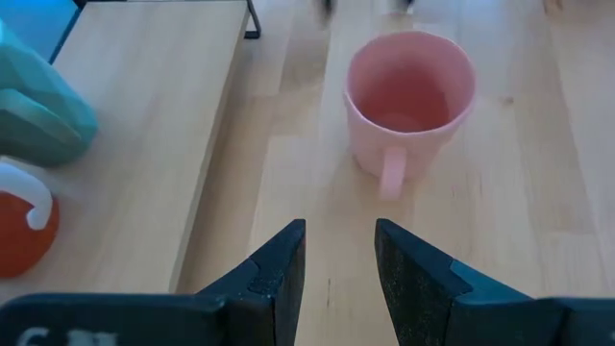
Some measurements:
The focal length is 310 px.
If the robot collected items in top-down order as shown in the photo, which of the handle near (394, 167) or the mug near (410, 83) would be collected earlier?
A. the handle B. the mug
=> B.
Suppose the left side of the image were blacked out. Would the mug be hidden?
A. no B. yes
=> A.
To slide the mug to the nearest side edge of the photo, which way should it move, right or left?
A. right B. left
=> A.
